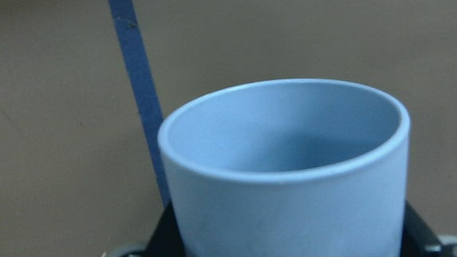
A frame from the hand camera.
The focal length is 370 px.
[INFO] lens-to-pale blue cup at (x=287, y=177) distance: 0.10 metres
